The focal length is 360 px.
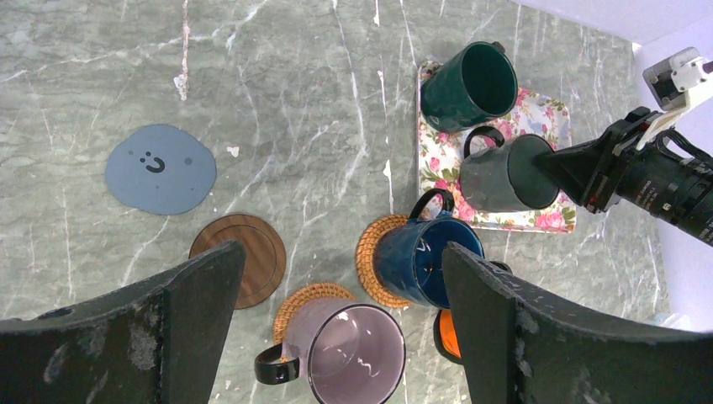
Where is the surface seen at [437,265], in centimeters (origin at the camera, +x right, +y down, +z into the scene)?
(9.0, 6.7, 40.0)

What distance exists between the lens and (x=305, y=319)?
32.2 cm

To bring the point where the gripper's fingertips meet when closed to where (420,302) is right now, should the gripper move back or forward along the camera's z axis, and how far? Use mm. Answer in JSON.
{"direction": "forward", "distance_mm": 202}

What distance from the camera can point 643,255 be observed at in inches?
26.00

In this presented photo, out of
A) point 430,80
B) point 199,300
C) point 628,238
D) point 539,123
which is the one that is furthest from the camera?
point 628,238

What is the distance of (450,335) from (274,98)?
34.1 cm

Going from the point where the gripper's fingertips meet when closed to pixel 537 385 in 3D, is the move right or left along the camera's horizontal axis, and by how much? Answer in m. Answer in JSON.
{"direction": "right", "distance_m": 0.043}

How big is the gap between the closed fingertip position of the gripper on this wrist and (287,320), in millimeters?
240

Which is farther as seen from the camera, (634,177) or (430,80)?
(430,80)

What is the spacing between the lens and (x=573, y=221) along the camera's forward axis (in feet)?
1.837

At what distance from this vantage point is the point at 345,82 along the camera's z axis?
1.407 ft

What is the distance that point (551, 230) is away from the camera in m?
0.547

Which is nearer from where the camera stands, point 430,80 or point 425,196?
point 425,196

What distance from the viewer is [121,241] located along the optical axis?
312 mm

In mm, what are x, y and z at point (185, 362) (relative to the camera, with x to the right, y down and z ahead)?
(-47, 44, 99)

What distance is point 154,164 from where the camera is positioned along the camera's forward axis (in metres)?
0.328

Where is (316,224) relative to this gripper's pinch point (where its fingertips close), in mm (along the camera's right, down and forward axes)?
(-36, 4, 243)

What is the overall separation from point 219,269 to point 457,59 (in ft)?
1.200

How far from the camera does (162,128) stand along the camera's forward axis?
33.6cm

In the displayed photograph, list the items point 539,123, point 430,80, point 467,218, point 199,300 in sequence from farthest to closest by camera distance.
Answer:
point 539,123, point 467,218, point 430,80, point 199,300

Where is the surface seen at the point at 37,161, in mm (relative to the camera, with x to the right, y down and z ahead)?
(-260, -35, 293)

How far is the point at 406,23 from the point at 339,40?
109 mm

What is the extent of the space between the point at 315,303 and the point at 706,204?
0.353 m

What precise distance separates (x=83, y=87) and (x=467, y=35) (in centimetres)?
47.6

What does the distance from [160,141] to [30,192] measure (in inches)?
4.10

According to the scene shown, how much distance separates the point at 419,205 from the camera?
0.405 metres

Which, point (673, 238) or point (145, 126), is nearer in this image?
point (145, 126)
